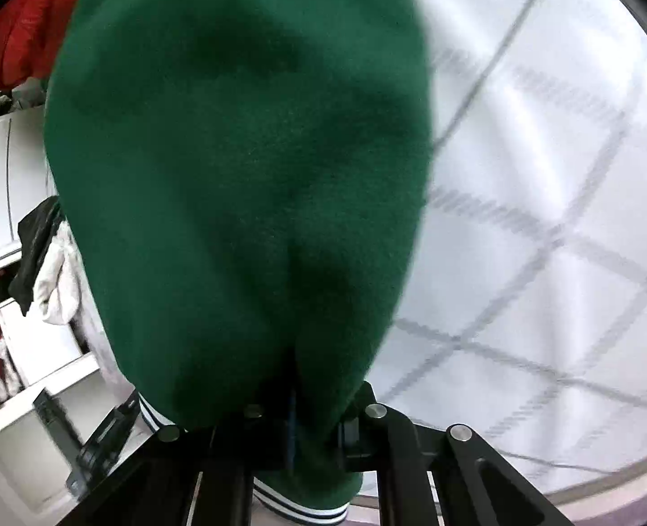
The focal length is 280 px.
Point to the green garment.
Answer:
(235, 182)

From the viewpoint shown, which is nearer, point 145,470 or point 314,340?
point 145,470

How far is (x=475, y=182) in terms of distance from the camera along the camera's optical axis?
0.09 metres

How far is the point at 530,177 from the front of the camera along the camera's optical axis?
74mm

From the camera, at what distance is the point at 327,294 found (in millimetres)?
83

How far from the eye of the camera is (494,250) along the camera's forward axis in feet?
0.29

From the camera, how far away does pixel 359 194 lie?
76 mm

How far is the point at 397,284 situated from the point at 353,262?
16mm

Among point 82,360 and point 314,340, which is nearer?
point 314,340

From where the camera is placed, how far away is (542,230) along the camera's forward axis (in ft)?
0.25

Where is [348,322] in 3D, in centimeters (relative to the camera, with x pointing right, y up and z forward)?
(0.7, -1.8, 8.1)

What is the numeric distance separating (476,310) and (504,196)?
46mm

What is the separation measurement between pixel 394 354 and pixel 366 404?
4.5 centimetres

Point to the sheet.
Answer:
(542, 204)

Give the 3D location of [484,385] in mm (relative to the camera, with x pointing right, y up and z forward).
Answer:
(73, -53, 99)

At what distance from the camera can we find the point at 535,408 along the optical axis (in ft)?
0.29

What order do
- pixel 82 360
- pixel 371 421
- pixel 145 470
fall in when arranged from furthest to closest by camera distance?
pixel 82 360
pixel 371 421
pixel 145 470

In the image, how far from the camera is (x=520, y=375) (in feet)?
0.30
